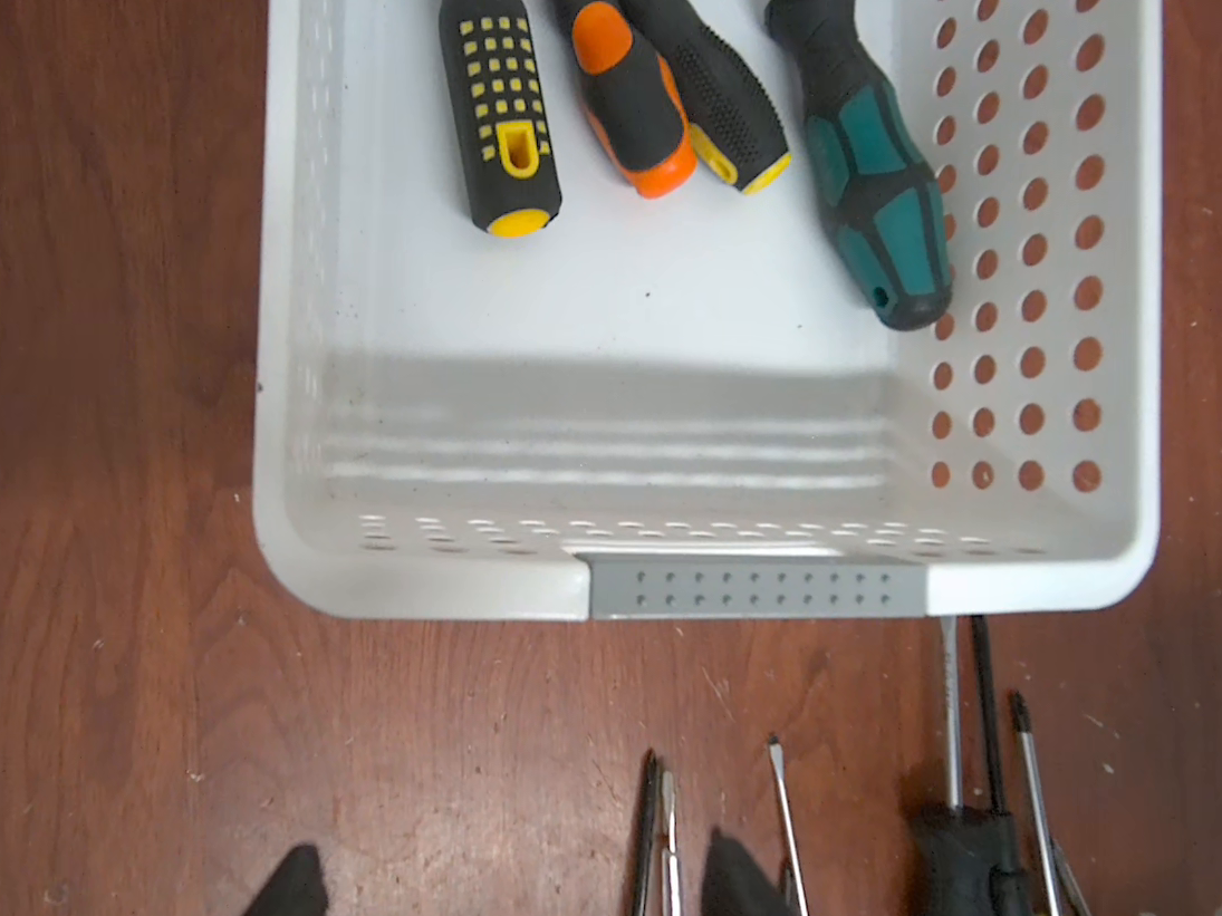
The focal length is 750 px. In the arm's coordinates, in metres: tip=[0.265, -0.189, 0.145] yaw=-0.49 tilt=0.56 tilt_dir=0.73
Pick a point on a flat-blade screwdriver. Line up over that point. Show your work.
Flat-blade screwdriver: pixel (741, 140)
Spot straight below the gripper: (420, 644)
Offset right in the image ≈ 0.093 m
Offset up in the image ≈ 0.142 m
Image right, in the arm's axes = (cos(yaw), sin(yaw)) = (cos(-0.49), sin(-0.49)) = (0.882, -0.471)
Image up, in the arm's axes = (-sin(yaw), cos(yaw)) = (0.471, 0.882)
Move = offset right × image right + offset up × image up = 0.093 × (0.882, -0.471) + 0.142 × (0.471, 0.882) = (0.149, 0.081) m
New position = tip + move = (0.265, -0.189) + (0.149, 0.081) = (0.414, -0.108) m
Length of the move = √(0.149² + 0.081²) = 0.170 m
Lined up to begin with (within 0.02 m)? 0.170 ≥ 0.02, so no
